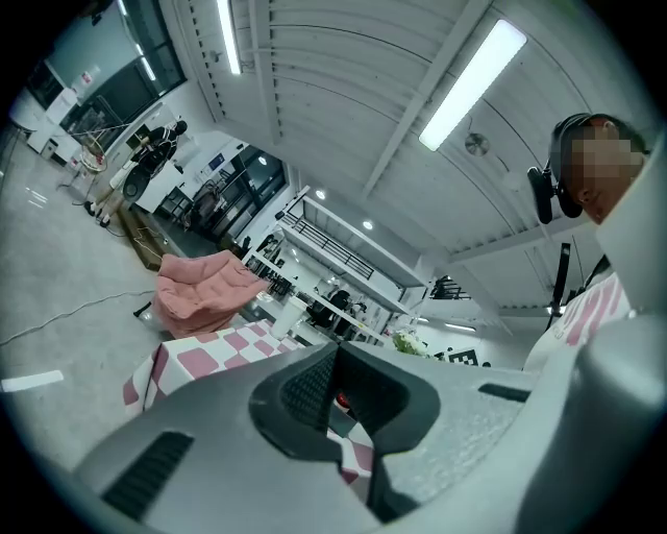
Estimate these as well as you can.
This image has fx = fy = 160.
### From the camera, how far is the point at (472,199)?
1.499 m

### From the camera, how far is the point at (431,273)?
2.369 m

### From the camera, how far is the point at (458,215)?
1.840 m

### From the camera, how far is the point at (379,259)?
2.051 m

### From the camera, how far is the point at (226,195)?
4.524 m

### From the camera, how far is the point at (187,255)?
2.481 m

